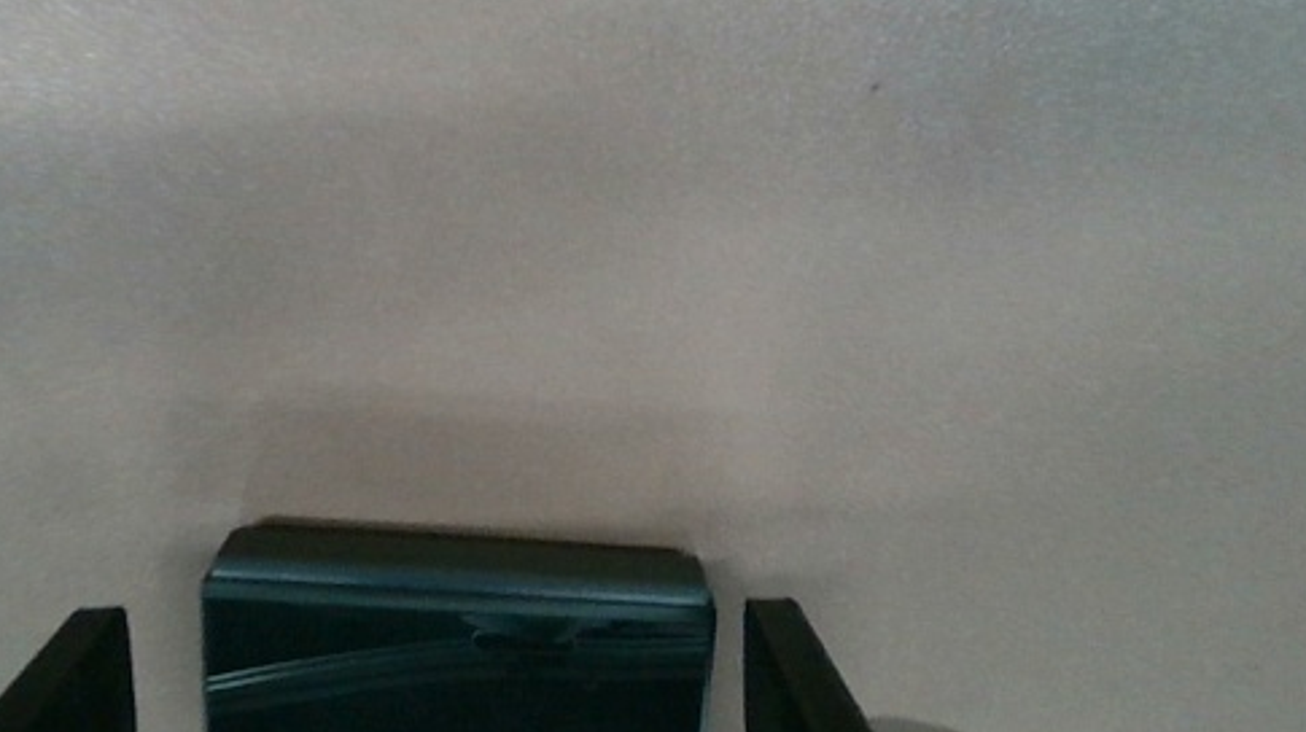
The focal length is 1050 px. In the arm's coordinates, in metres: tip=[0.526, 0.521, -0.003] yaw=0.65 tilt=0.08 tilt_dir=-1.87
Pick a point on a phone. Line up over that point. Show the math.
Phone: at (459, 714)
Where the gripper would land: (438, 622)
Offset right in the image: about 0.005 m
Offset up in the image: about -0.003 m
Image right, in the arm's axes = (cos(yaw), sin(yaw)) = (cos(0.65), sin(0.65)) = (0.796, 0.605)
Image up, in the arm's axes = (-sin(yaw), cos(yaw)) = (-0.605, 0.796)
Move = offset right * image right + offset up * image up = 0.005 * (0.796, 0.605) + (-0.003) * (-0.605, 0.796) = (0.006, 0.001) m
Goal = tip + move = (0.526, 0.521) + (0.006, 0.001) = (0.532, 0.522) m
Distance to move = sqrt(0.006^2 + 0.001^2) = 0.006 m
Lined up before the move (within 0.02 m)? 0.006 < 0.02, so yes
